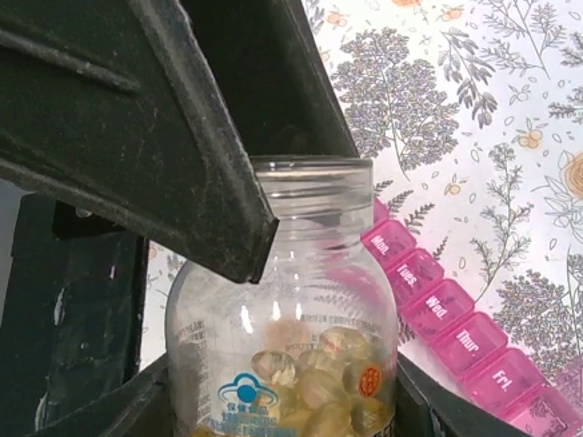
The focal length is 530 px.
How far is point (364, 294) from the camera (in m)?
0.10
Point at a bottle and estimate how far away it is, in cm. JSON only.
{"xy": [283, 361], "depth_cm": 9.6}
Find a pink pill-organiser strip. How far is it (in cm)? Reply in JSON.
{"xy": [499, 378], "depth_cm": 29.9}
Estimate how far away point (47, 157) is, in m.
0.10
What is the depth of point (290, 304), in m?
0.10
